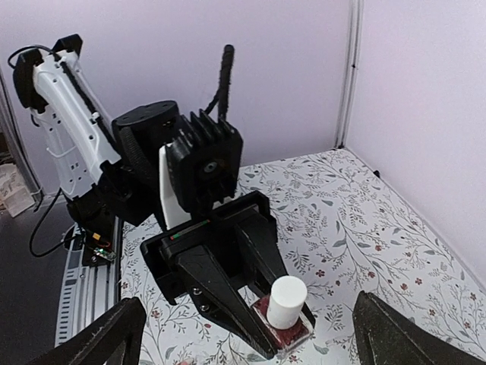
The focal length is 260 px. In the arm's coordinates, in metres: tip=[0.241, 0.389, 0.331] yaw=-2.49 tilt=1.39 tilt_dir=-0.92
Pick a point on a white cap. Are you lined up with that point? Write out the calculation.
White cap: at (289, 289)
Where the gripper would land if it went straight down: (248, 346)
Error right in the image ≈ 0.018 m
Error up in the image ≈ 0.011 m
Image right, in the arm's axes = (cos(yaw), sin(yaw)) = (cos(-2.49), sin(-2.49)) = (-0.795, -0.606)
Image up, in the arm's axes = (-sin(yaw), cos(yaw)) = (0.606, -0.795)
Move = error right · image right + error up · image up = 0.018 · (-0.795, -0.606) + 0.011 · (0.606, -0.795) = (-0.008, -0.020) m
Goal = tip + move = (0.241, 0.389) + (-0.008, -0.020) = (0.233, 0.369) m
Length of the move = √((-0.008)² + (-0.020)²) = 0.022 m
Lined up (within 0.02 m)? 0.022 ≥ 0.02, so no
